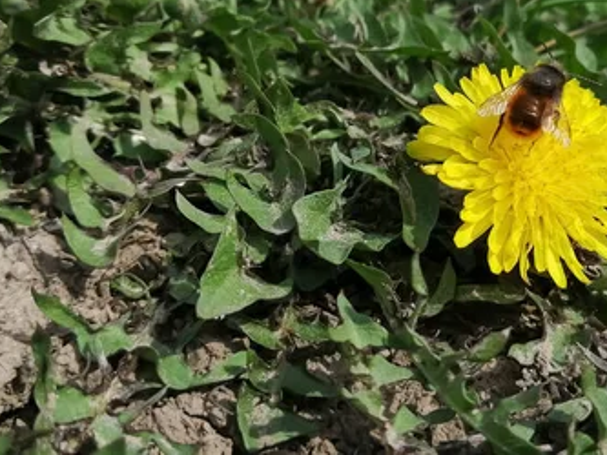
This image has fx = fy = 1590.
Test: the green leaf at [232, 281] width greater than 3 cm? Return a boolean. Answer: false
